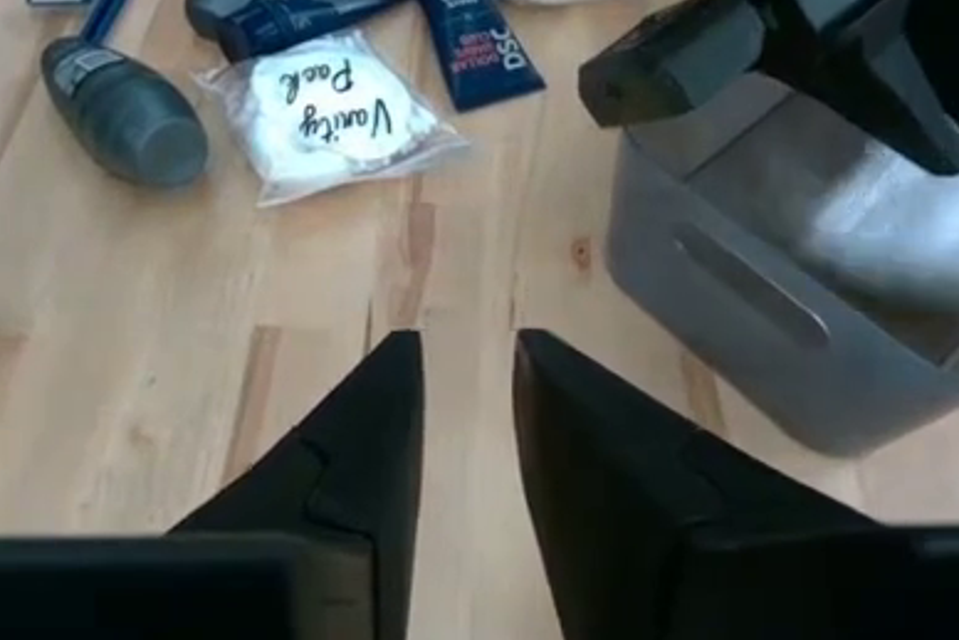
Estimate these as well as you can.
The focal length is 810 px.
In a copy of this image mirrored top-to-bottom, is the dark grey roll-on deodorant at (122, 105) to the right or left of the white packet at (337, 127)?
Left

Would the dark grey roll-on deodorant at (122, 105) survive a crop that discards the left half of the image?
No

